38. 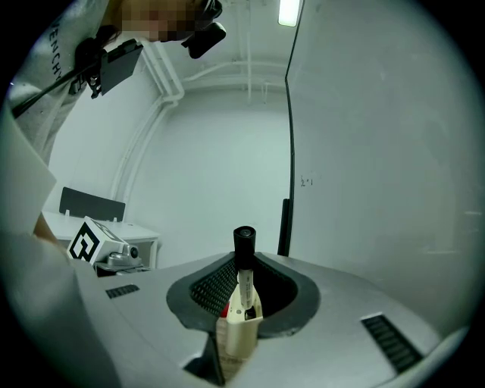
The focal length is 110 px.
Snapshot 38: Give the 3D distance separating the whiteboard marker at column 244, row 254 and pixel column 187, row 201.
1.47 m
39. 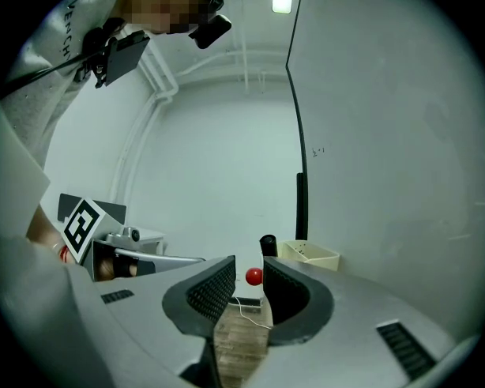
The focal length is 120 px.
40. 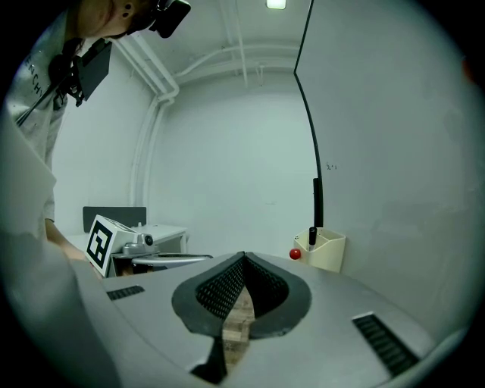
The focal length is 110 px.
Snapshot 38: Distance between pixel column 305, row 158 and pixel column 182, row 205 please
1.49 m
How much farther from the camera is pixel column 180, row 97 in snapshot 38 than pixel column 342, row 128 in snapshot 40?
1.24 m
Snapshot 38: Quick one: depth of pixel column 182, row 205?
1.37 m
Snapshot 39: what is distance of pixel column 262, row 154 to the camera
1.41 m
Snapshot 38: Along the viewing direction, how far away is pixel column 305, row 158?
0.21 m
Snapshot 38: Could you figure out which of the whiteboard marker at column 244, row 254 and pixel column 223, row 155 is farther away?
pixel column 223, row 155
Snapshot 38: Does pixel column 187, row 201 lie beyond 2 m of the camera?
no
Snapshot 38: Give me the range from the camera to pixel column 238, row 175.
1.39 m
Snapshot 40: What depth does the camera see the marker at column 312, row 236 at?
0.22 m
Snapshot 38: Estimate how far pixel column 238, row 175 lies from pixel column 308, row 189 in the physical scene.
1.23 m
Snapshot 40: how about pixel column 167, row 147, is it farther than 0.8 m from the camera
yes
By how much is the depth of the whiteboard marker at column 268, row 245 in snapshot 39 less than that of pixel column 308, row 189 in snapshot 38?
0.06 m
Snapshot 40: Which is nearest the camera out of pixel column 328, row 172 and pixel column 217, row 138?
pixel column 328, row 172
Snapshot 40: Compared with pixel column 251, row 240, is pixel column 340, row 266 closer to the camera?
yes
